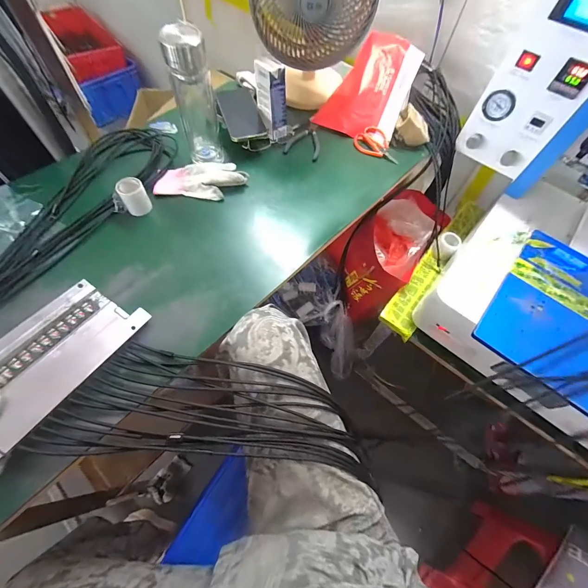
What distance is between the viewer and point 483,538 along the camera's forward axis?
851 mm

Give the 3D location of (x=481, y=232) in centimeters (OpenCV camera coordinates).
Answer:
(40.4, -13.2, 62.8)

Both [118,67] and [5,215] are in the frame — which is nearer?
[5,215]

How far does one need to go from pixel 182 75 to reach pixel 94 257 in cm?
32.6

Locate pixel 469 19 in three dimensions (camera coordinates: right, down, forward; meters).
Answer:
(0.429, -0.669, 0.711)

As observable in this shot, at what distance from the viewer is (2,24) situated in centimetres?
77.5

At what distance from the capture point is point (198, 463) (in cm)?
104.9

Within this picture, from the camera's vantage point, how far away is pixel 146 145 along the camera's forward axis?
23.42 inches

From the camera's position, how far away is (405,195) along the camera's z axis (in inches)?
32.68

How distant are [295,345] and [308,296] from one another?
436 mm

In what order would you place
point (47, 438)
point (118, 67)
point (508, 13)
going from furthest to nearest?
point (118, 67) → point (508, 13) → point (47, 438)

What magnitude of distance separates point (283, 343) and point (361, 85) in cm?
61.9

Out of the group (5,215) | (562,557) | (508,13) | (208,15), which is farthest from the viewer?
(208,15)

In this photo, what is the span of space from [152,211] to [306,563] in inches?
22.65

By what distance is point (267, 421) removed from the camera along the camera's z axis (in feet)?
1.266

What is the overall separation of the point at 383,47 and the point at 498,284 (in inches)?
22.48

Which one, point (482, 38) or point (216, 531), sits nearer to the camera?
point (216, 531)

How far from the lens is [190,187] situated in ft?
1.760

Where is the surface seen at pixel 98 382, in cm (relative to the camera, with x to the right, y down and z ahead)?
(-24.9, 11.3, 37.3)

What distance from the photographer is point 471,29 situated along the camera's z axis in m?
0.723

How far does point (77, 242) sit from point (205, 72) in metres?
0.354

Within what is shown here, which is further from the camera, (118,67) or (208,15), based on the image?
(118,67)

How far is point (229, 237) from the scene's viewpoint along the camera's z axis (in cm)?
54.6
